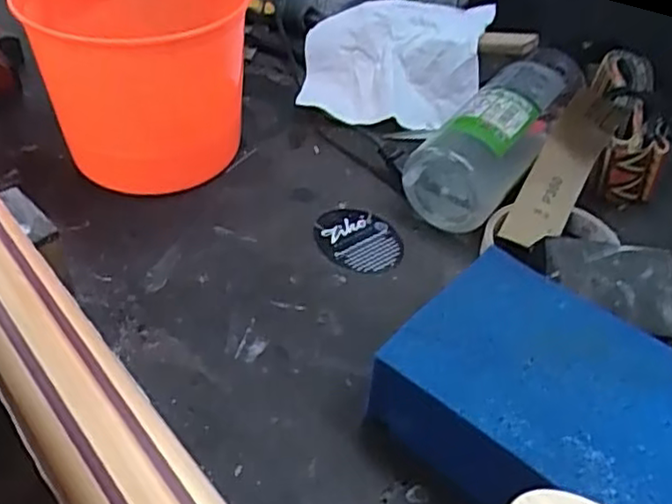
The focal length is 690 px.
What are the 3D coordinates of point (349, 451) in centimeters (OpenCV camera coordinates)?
(0.7, 10.1, 34.9)

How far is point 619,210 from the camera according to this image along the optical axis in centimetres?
49.6

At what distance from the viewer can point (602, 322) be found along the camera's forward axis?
1.143 ft

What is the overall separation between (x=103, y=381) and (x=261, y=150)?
27.8cm

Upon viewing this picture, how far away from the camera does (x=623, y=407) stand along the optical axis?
1.011 ft

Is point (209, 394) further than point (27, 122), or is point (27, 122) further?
point (27, 122)

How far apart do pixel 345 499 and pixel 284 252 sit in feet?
0.555

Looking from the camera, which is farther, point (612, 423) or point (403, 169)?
point (403, 169)

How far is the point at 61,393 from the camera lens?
285 millimetres

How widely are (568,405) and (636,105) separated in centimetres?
27.7

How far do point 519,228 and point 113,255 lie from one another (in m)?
0.264

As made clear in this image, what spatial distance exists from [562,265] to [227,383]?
19.8cm

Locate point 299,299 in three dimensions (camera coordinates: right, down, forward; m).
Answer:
(-0.022, 0.029, 0.422)

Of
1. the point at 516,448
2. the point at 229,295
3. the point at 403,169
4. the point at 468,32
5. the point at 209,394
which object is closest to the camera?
the point at 516,448

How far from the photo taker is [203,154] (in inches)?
18.88

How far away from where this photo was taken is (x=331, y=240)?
0.461m

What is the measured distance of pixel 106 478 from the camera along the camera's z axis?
266mm

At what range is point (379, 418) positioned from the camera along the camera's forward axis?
35.8 cm

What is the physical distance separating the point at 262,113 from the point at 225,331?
0.230m

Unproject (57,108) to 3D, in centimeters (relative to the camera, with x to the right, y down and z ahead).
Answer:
(-19.4, -10.0, 47.3)

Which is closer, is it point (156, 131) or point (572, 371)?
point (572, 371)

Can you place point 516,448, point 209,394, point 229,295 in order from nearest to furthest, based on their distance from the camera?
point 516,448 → point 209,394 → point 229,295

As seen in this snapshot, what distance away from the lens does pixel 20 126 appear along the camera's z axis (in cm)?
54.7
